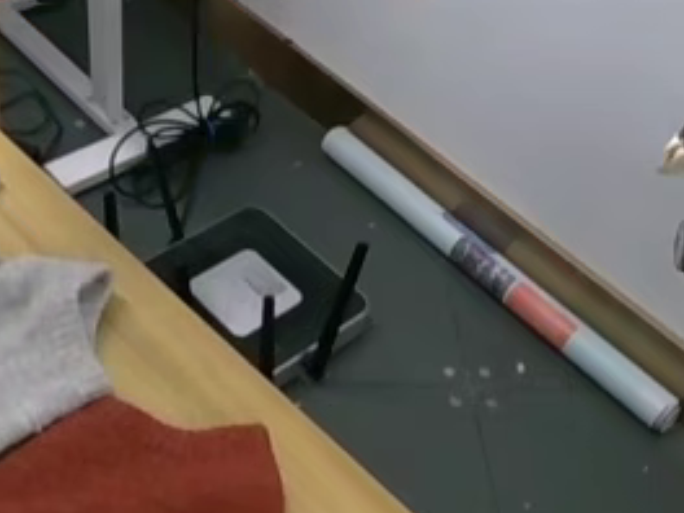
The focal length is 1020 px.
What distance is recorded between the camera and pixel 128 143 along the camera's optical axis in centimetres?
139.0

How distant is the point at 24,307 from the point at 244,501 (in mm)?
128

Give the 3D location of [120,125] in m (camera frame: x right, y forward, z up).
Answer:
(-0.317, 1.421, 0.187)

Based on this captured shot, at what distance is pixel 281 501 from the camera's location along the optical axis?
1.306 feet

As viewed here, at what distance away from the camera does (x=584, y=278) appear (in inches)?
50.22

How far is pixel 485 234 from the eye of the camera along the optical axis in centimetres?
137.7

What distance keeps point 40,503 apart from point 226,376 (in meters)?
0.096

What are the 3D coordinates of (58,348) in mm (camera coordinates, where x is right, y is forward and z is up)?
(-119, 422, -38)

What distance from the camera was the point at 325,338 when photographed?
45.72 inches

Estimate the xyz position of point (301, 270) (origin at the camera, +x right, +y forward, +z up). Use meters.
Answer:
(-0.052, 1.280, -0.016)

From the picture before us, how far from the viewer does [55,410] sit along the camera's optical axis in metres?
0.404

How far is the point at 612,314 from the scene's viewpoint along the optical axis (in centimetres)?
127.1

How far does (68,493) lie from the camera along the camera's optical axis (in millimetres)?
382

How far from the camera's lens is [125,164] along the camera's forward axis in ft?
4.514
